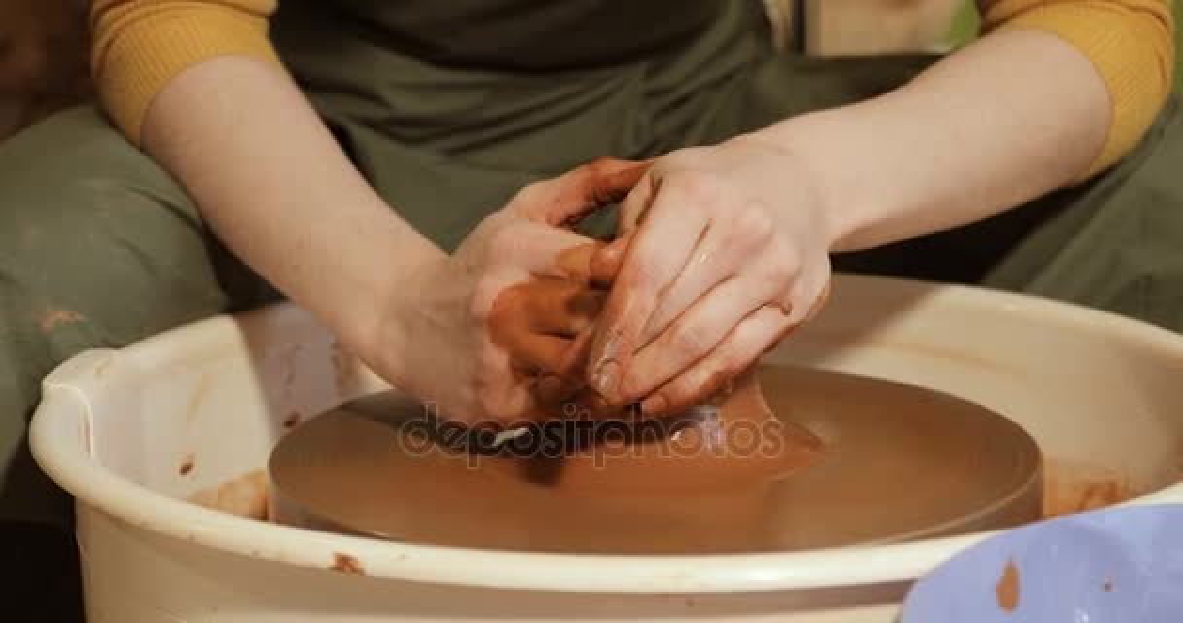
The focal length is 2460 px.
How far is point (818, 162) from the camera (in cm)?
91.6
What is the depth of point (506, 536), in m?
0.87
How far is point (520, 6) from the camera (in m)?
1.16
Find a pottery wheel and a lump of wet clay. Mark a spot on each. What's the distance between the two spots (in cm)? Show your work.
Pottery wheel: pixel (645, 513), depth ≈ 88.0 cm
Lump of wet clay: pixel (683, 448), depth ≈ 92.2 cm
Offset in the image plane ≈ 2.6 cm
Depth offset = 92.2 - 88.0 = 4.2 cm
Distance = sqrt(offset in the image plane^2 + depth offset^2) = sqrt(2.6^2 + 4.2^2) = 4.9 cm
